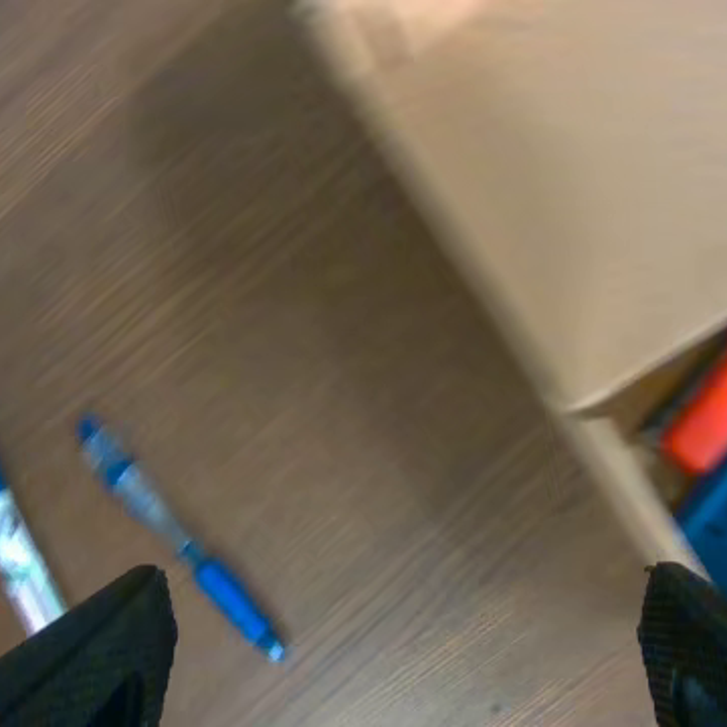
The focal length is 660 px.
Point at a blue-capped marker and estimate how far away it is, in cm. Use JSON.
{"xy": [106, 455], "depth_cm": 30.8}
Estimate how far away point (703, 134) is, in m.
0.198
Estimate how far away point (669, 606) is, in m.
0.087
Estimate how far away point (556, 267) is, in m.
0.200
